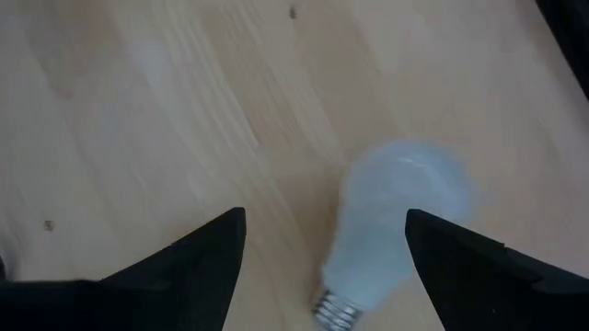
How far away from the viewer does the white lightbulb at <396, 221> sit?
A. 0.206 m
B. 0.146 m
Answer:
B
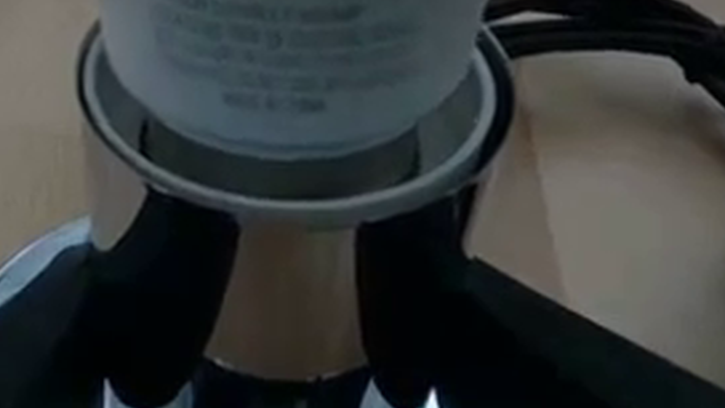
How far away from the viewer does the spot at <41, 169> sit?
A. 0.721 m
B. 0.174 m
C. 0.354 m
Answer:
B
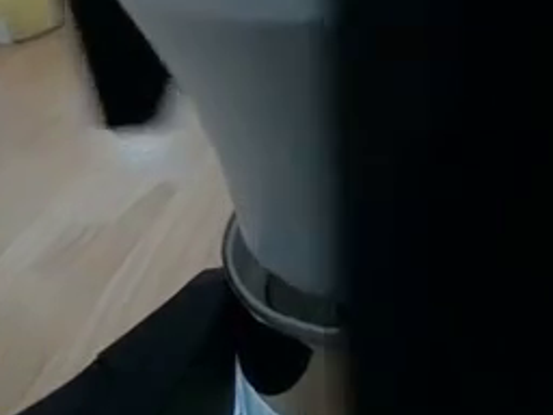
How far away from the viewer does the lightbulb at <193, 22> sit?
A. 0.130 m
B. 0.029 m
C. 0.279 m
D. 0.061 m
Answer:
D
